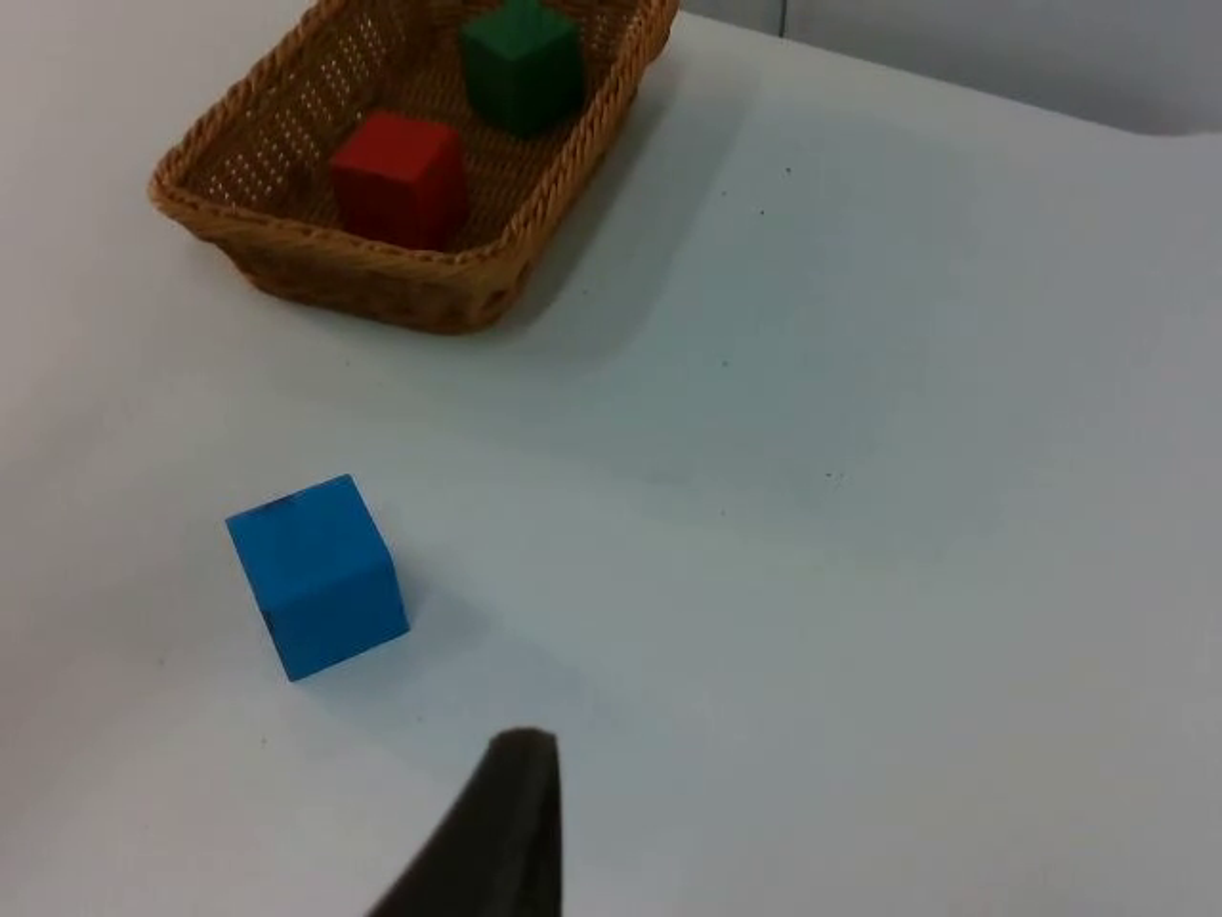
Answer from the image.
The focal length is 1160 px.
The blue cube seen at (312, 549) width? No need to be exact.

~49 mm

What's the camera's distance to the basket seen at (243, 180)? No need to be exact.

~610 mm

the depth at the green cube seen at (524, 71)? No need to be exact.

~642 mm

